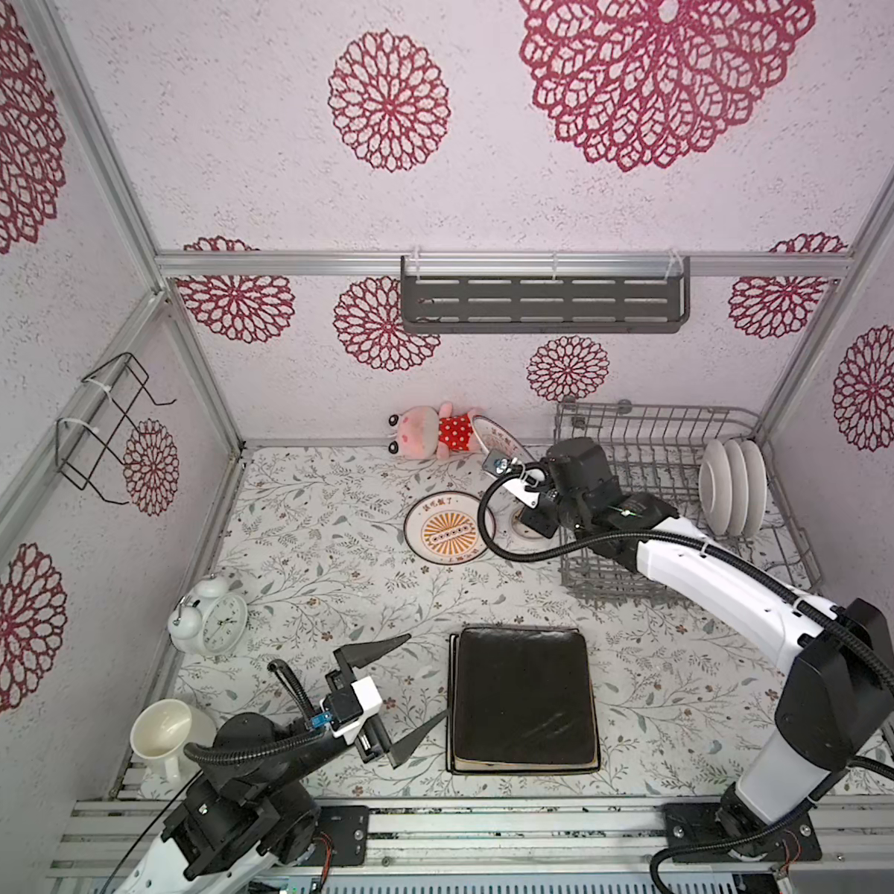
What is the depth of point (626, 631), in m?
0.953
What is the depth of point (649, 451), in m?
1.223
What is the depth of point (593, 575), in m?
1.016
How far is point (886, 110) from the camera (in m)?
0.794
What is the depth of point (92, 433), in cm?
76.5
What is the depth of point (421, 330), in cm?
106.4
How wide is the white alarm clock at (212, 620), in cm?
11.0
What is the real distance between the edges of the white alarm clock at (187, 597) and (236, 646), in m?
0.121
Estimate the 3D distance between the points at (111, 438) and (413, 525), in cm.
51.3
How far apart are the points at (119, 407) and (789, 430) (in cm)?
127.0
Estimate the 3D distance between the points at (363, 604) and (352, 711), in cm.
47.8
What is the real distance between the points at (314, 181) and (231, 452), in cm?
63.8
